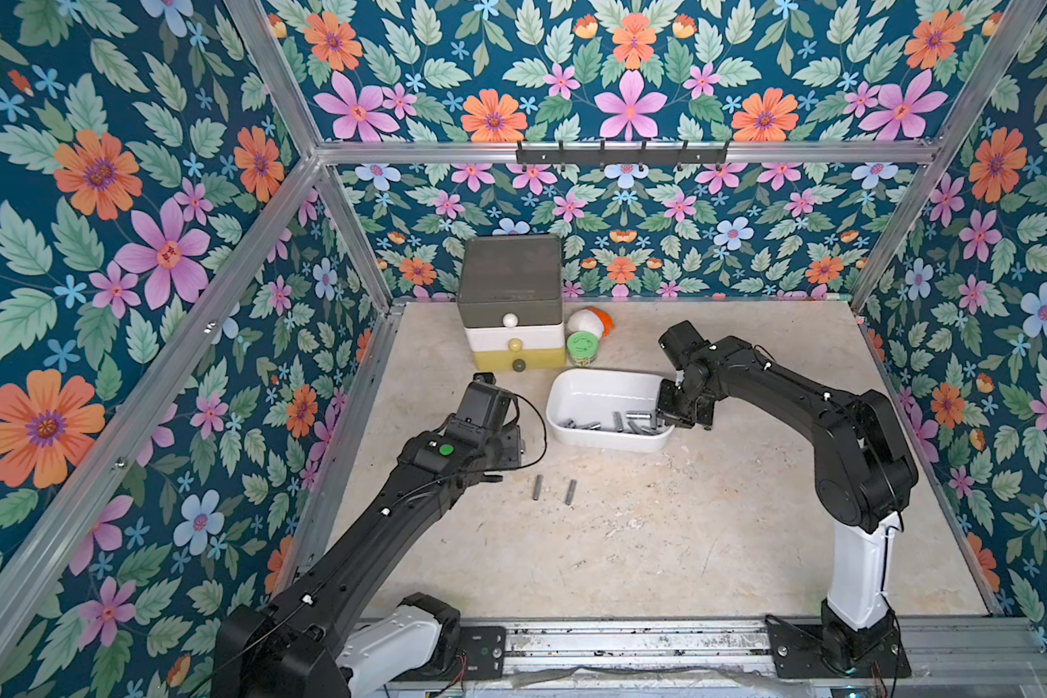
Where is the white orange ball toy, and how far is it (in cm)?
(591, 320), 110.9 cm
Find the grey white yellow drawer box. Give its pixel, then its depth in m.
(511, 298), 0.942 m
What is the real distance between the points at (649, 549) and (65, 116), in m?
0.948
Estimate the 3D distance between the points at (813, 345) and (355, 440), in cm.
102.0
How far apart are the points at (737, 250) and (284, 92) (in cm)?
94.2
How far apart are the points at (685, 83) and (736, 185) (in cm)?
24.7
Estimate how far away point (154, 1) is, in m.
0.631
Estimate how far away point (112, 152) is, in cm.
58.3
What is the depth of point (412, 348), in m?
1.140
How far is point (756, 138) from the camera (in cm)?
94.6
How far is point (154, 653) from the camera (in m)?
0.635
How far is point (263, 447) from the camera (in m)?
0.846
